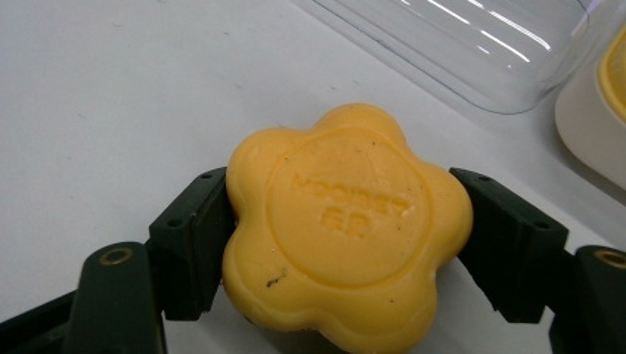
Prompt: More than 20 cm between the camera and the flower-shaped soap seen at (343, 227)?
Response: No.

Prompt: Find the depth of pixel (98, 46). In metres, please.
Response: 0.13 m.

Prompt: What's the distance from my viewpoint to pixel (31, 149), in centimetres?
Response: 11 cm.

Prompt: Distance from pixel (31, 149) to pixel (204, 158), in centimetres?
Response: 6 cm.

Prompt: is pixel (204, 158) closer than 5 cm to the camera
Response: No.

